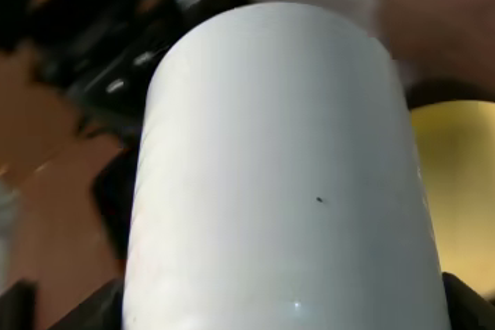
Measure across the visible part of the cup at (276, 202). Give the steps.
Actual size ~ 6.0 cm
Endpoints: (135, 202), (424, 202)
Size in the image = 424 - 135 = 289 px
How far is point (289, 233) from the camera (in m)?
0.076
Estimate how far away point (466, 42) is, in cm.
45.6
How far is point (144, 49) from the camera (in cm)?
24.5
